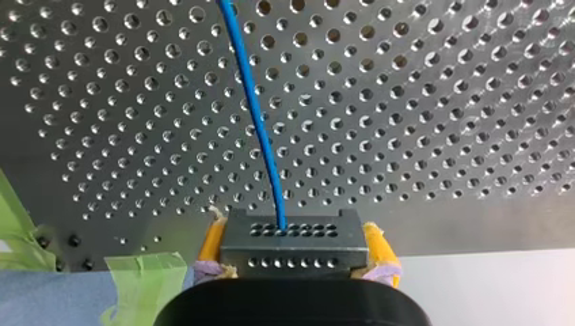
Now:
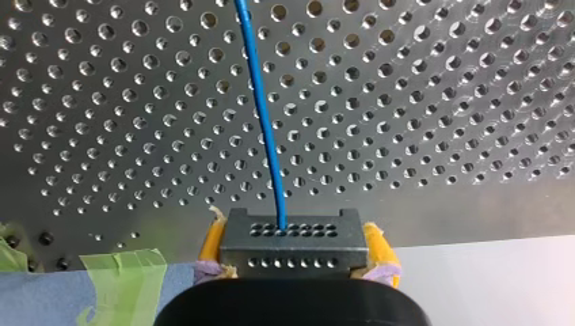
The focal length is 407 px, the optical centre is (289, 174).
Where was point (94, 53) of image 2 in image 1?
[128, 72]
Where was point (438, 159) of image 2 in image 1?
[445, 174]
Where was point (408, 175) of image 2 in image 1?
[417, 189]
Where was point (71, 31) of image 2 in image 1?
[108, 53]
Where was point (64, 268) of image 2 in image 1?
[89, 268]
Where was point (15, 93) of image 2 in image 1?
[54, 106]
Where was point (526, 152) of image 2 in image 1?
[529, 169]
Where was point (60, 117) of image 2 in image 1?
[94, 129]
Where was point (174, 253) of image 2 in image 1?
[193, 257]
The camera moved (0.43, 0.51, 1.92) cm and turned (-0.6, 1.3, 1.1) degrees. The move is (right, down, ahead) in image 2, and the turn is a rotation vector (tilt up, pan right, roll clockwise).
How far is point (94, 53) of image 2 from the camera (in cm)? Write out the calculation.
Same point in image 1: (128, 72)
Lens distortion: small
With the camera's turn undone = (128, 72) rotated by (0.6, -1.3, -1.1) degrees = (115, 70)
Parallax in x = 115 - 94 = 21 px
Pixels from centre = 115 - 289 = -174 px
Depth = (focal length * move right - pixels from centre * move ahead) / parallax = (407 * 0.43 - (-174) * 1.92) / 21 = (175.01 - (-334.08)) / 21 = 509.09 / 21 = 24.2 cm
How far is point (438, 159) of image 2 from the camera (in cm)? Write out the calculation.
Same point in image 1: (445, 174)
Lens distortion: small
With the camera's turn undone = (445, 174) rotated by (0.6, -1.3, -1.1) degrees = (434, 167)
Parallax in y = 167 - 159 = 8 px, too small to triangulate
Depth by eye ~ 28.8 cm
